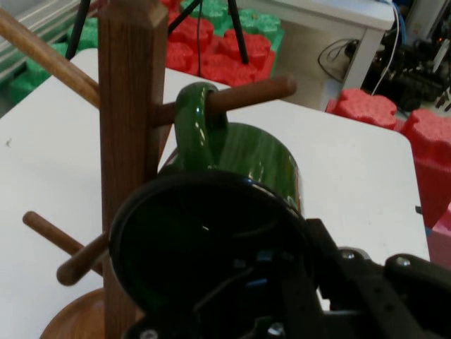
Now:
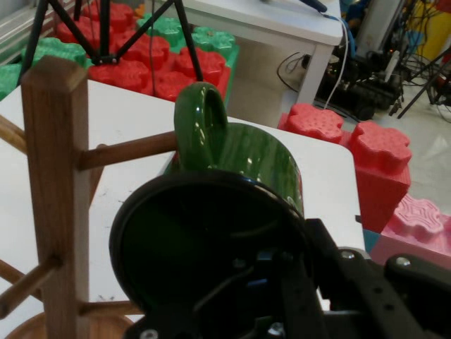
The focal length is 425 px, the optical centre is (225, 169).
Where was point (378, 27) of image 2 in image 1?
[428, 14]
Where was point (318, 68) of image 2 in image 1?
[367, 53]
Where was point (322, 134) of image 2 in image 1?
[375, 121]
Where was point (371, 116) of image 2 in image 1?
[416, 107]
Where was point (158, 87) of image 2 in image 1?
[203, 70]
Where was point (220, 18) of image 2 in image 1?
[267, 0]
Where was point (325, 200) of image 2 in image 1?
[382, 189]
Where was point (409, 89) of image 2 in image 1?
out of view
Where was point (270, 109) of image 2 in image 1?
[311, 98]
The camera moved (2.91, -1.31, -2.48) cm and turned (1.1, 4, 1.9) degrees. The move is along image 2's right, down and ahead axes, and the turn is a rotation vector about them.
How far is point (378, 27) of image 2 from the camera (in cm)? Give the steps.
In image 1: (428, 14)
Lens distortion: small
With the camera's turn undone = (428, 14) rotated by (-1.1, -4, -1.9) degrees = (387, 22)
Shift in x = 387 − 378 = 9 px, too small to triangulate
Depth ≈ 214.8 cm
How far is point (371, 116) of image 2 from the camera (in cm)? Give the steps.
In image 1: (416, 107)
Lens distortion: small
With the camera's turn undone = (416, 107) rotated by (-1.1, -4, -1.9) degrees = (379, 111)
Shift in x = 379 − 371 = 8 px, too small to triangulate
Depth ≈ 209.3 cm
